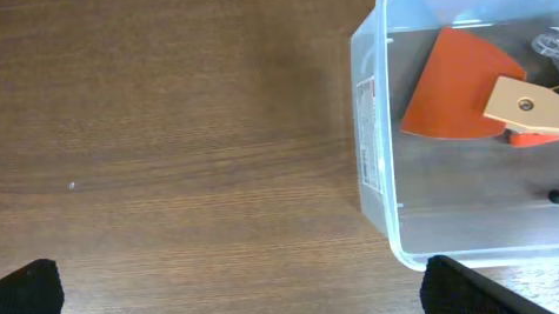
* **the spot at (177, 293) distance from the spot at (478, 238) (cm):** 26.8
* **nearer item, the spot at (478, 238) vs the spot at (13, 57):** spot at (13, 57)
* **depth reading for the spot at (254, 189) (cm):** 32.9
